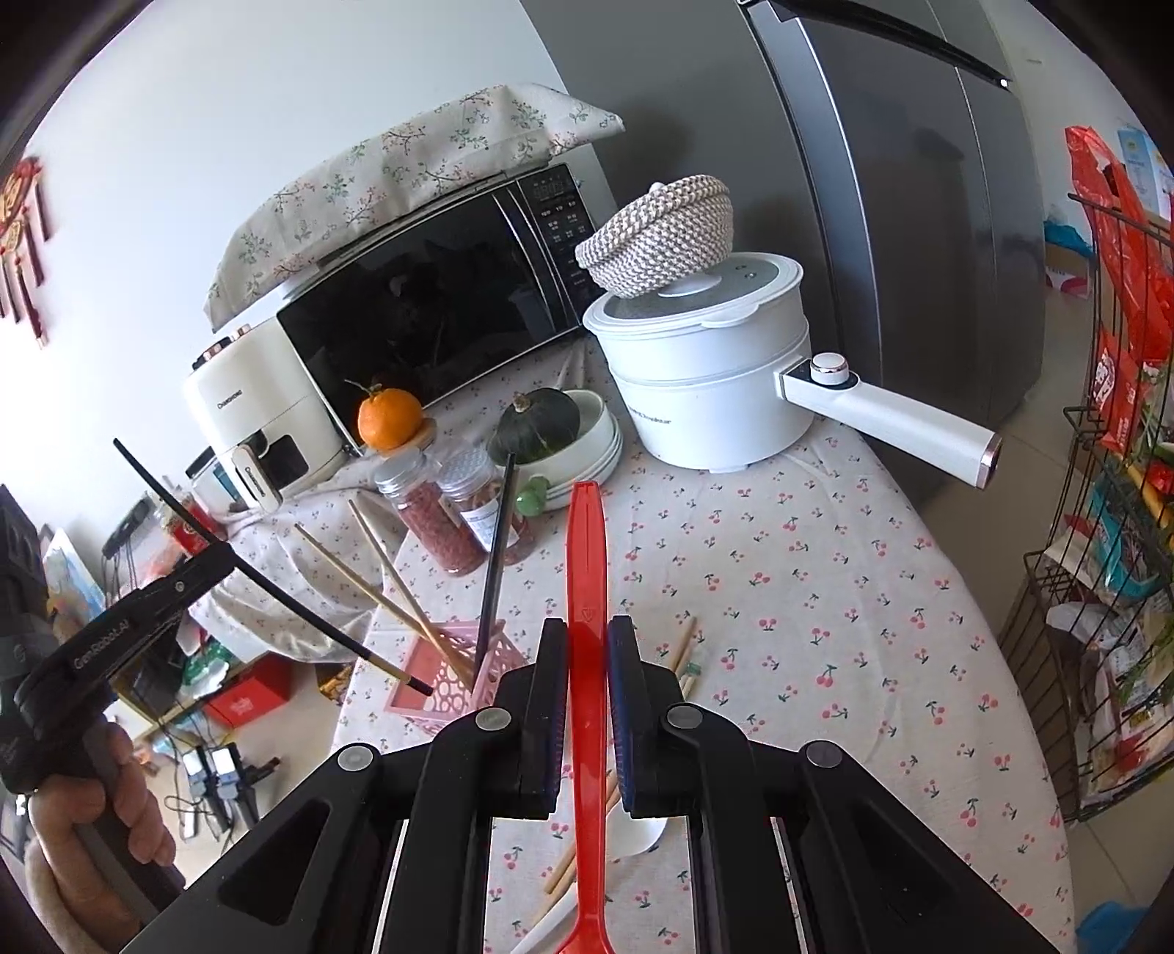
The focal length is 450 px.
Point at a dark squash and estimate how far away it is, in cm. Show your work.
Pixel: (540, 422)
Edge pixels: (492, 435), (580, 415)
Span in pixels = sqrt((580 - 492)**2 + (435 - 415)**2) = 90 px
Real span ~ 10.3 cm
Depth = focal length * real span / span in pixels = 450 * 10.3 / 90 = 51.5 cm
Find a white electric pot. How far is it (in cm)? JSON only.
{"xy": [719, 379], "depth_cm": 37.5}
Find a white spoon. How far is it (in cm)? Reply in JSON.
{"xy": [629, 836], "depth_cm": 23.6}
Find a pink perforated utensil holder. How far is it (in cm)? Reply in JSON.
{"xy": [425, 713], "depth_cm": 24.8}
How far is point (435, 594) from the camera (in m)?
0.484
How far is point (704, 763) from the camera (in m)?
0.066
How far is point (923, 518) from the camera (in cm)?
63.4
